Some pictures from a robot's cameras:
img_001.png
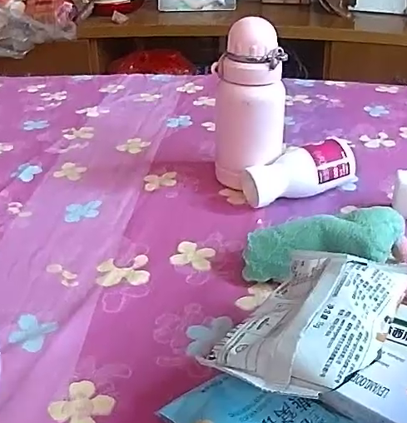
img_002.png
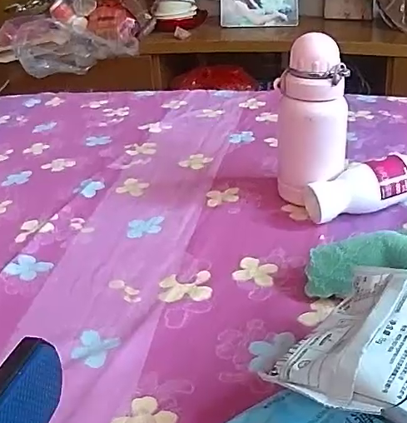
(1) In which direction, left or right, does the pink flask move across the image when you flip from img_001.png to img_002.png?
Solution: right
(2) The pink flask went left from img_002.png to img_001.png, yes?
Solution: yes
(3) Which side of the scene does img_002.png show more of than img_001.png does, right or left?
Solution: left
